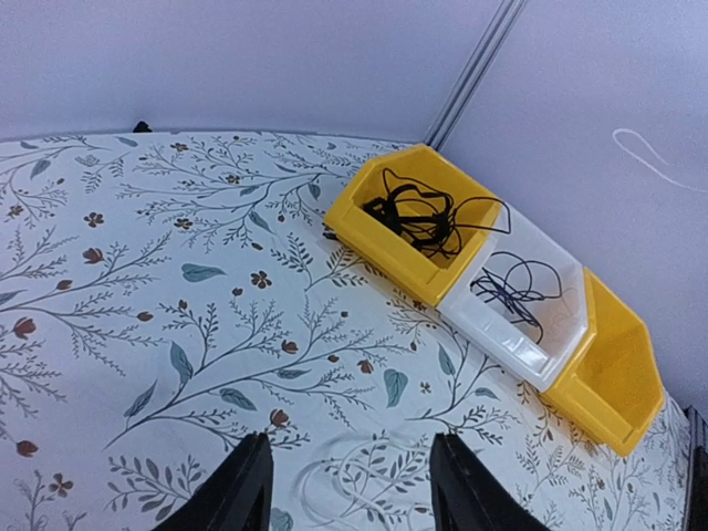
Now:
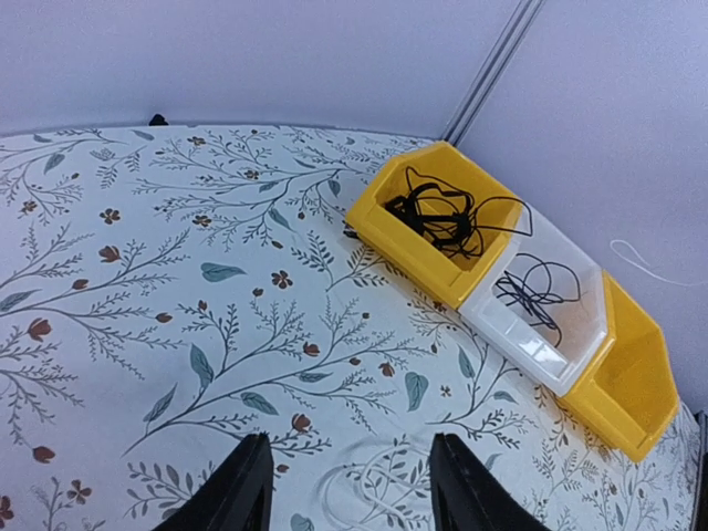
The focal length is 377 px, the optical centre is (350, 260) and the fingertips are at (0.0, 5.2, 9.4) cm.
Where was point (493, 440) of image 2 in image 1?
[475, 436]
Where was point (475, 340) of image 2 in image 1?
[455, 337]
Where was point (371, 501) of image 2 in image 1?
[350, 495]
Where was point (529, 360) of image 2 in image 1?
[510, 356]
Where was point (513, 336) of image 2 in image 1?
[493, 333]
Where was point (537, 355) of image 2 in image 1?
[517, 352]
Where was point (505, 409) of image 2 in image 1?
[486, 406]
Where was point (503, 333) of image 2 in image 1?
[483, 330]
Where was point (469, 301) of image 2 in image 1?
[447, 298]
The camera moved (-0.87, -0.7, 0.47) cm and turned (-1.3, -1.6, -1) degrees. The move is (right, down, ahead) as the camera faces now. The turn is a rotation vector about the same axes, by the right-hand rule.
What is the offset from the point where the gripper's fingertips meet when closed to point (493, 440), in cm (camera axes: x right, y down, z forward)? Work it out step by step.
Match in image 1: (475, 436)
Lens distortion: too large to triangulate
Depth by eye ≈ 24.5 cm
Right of the camera ≈ 10.6 cm
Down from the camera ≈ 13.4 cm
From the fingertips = (right, down, depth) − fingertips = (10.6, 13.4, 24.5) − (0.0, 5.2, 9.4) = (10.6, 8.2, 15.1) cm
Between the fingers? no
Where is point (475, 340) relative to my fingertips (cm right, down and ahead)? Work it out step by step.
Match in image 1: (455, 337)
Lens distortion: too large to triangulate
Depth by eye ≈ 31.5 cm
Right of the camera ≈ 10.9 cm
Down from the camera ≈ 7.0 cm
From the fingertips = (right, down, depth) − fingertips = (10.9, 7.0, 31.5) − (0.0, 5.2, 9.4) = (10.9, 1.8, 22.1) cm
Between the fingers? no
